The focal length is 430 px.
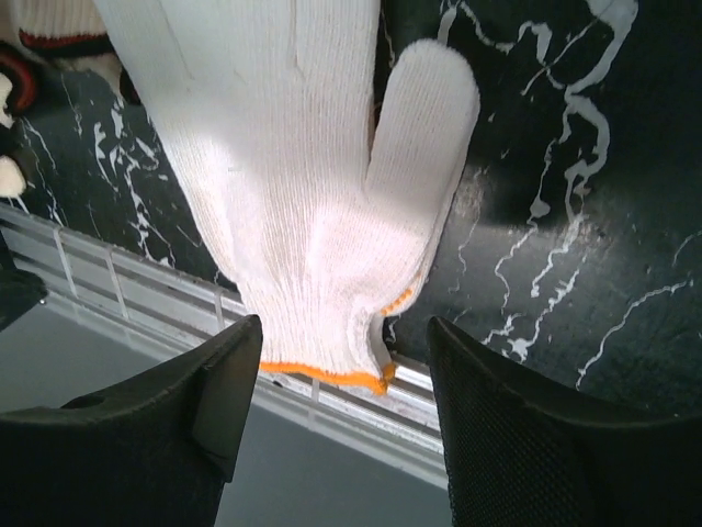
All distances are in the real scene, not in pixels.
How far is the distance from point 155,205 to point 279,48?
13.6 centimetres

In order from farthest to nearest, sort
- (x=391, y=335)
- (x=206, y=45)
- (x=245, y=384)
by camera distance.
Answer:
(x=391, y=335) → (x=206, y=45) → (x=245, y=384)

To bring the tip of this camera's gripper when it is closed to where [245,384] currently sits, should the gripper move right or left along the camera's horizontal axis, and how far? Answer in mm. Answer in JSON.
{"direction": "left", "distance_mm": 28}

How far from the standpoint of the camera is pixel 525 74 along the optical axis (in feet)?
0.47

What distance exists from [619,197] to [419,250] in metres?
0.07

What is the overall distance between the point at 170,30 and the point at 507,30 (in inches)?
5.09

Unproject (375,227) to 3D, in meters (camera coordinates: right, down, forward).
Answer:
(0.010, -0.017, 0.181)

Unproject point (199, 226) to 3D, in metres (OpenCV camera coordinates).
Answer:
(-0.078, -0.021, 0.219)

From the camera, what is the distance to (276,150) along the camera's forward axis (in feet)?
0.56

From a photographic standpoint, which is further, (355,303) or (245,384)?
(355,303)

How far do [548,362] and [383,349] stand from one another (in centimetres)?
8.0

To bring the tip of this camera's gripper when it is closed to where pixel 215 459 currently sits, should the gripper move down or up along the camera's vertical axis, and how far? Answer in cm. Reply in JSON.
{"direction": "down", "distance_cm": 2.4}

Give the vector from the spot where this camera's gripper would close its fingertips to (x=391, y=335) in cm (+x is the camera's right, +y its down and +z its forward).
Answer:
(2.3, 1.6, 8.0)

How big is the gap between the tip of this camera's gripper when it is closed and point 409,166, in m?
0.06

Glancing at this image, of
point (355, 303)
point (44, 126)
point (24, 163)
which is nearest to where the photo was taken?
point (355, 303)

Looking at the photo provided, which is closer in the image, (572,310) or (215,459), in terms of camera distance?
(215,459)

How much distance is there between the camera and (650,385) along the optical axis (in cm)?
18.5

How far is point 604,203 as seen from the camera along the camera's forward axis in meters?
0.15

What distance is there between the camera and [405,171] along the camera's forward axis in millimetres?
164

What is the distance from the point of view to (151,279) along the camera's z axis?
288 mm

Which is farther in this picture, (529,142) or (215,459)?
(529,142)

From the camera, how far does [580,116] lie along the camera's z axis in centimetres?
14.4

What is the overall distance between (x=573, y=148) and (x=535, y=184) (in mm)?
18

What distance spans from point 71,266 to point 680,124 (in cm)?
36.7

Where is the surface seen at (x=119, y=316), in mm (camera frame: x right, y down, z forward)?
(-178, 37, 327)

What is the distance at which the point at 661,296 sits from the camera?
164 millimetres

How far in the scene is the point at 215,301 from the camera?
274mm
